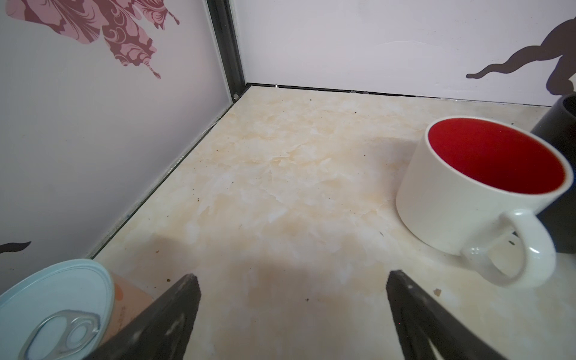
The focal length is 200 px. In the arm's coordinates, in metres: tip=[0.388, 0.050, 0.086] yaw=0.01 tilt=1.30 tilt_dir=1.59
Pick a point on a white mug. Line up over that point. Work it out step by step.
White mug: pixel (501, 169)
Spot straight below the gripper: (295, 330)
Offset right in the image ≈ 0.184 m
Offset up in the image ≈ 0.093 m
Image right, in the arm's axes = (cos(yaw), sin(yaw)) = (cos(0.01), sin(0.01)) = (1.000, 0.010)
Image up, in the arm's axes = (-sin(yaw), cos(yaw)) = (-0.010, 1.000)
Move = offset right × image right + offset up × image up = 0.184 × (1.000, 0.010) + 0.093 × (-0.010, 1.000) = (0.183, 0.095) m
Target = tip + move = (0.388, 0.050) + (0.183, 0.095) = (0.571, 0.145) m
Distance to move = √(0.183² + 0.095²) = 0.206 m
Lined up already (within 0.02 m)? 0.206 ≥ 0.02, so no
